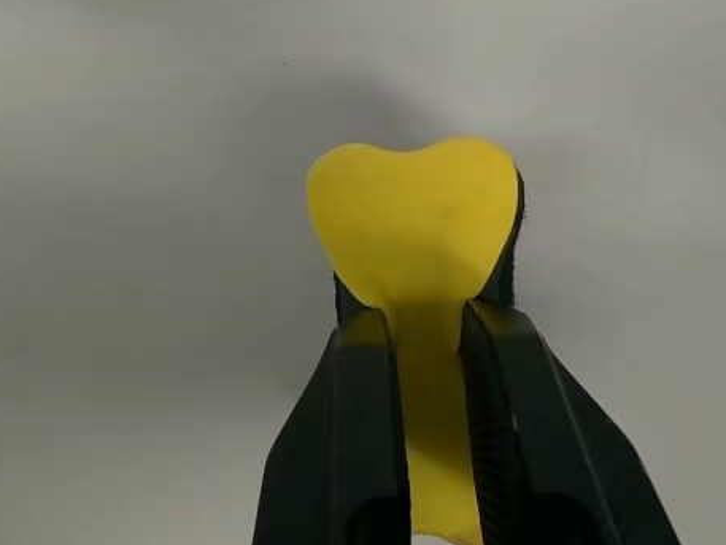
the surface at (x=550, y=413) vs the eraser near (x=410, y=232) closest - the surface at (x=550, y=413)
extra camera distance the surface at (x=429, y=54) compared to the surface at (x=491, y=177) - 47mm
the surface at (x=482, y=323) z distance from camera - 84mm
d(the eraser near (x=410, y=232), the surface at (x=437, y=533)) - 45mm
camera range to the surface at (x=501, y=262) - 97mm
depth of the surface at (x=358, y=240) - 95mm
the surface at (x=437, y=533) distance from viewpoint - 93mm
